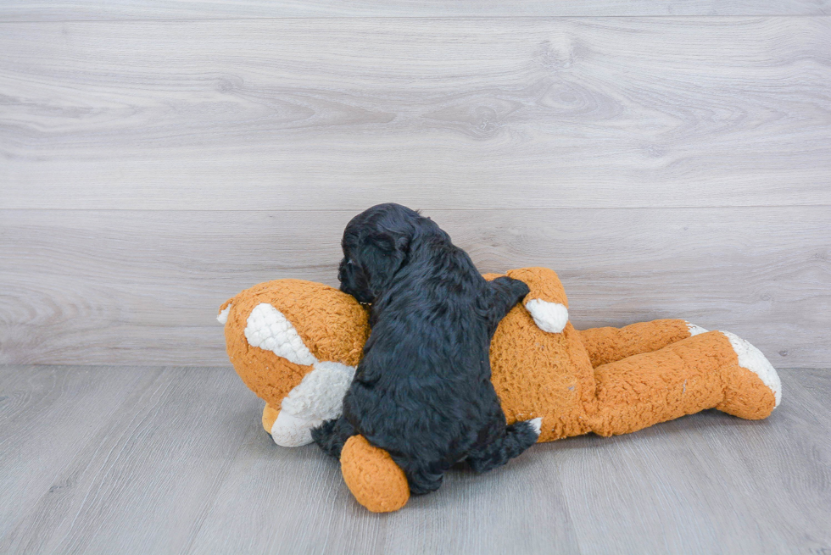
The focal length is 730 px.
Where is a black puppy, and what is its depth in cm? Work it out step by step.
Pixel: (424, 351)
Opposite edges: (398, 206), (439, 485)
Apparent span = √((439 − 398)² + (485 − 206)²) = 282 px
True span ≈ 24.5 cm
Depth = focal length × true span / apparent span = 730 × 24.5 / 282 = 63.4 cm
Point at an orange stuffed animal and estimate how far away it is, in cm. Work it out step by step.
Pixel: (527, 369)
Opposite edges: (234, 365), (777, 378)
Apparent span = √((777 − 234)² + (378 − 365)²) = 543 px
True span ≈ 51.2 cm
Depth = focal length × true span / apparent span = 730 × 51.2 / 543 = 68.8 cm
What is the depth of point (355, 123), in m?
0.793
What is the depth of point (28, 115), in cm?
82.1
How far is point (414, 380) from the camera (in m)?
0.613
